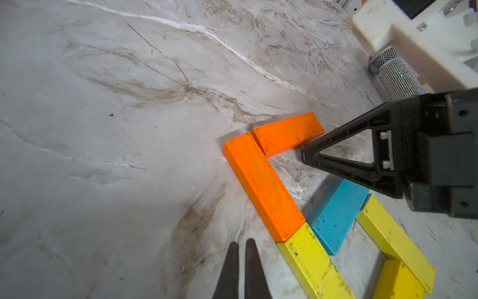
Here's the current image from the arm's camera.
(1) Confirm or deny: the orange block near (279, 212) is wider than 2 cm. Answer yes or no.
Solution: Yes.
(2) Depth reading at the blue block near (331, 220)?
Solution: Roughly 15.0 cm.
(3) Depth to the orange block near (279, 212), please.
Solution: Roughly 13.7 cm.
